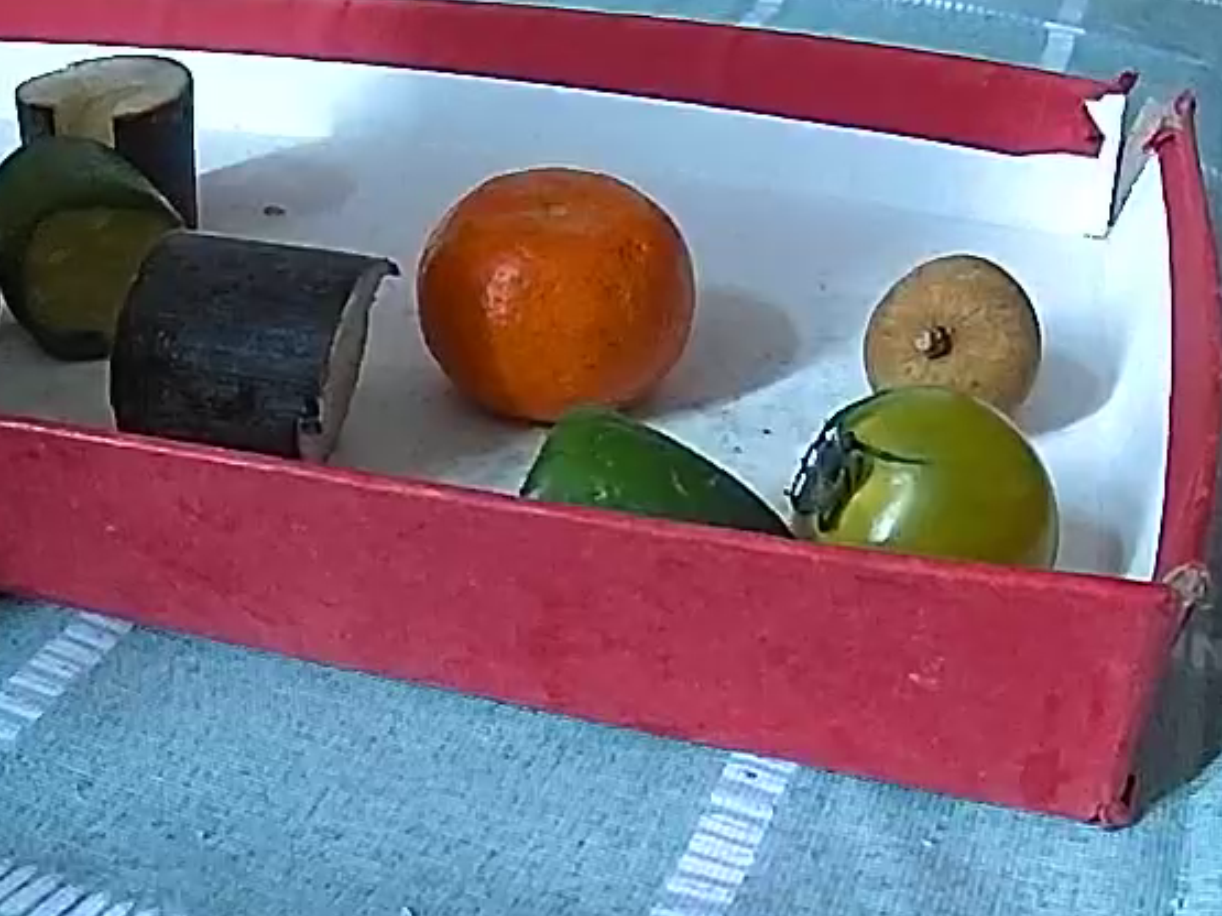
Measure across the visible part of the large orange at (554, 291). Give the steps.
Actual span ~ 4.3 cm
Opposite edges: (422, 319), (689, 264)
Apparent span = sqrt((689 - 422)**2 + (319 - 264)**2) = 273 px
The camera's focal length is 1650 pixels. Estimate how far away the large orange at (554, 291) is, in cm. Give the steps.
Depth = focal length * actual span / apparent span = 1650 * 4.3 / 273 = 26.0 cm
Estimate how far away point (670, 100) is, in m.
0.34
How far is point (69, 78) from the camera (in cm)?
30.5
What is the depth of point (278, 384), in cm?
23.0
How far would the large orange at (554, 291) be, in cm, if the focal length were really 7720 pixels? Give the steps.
Depth = focal length * actual span / apparent span = 7720 * 4.3 / 273 = 121.6 cm
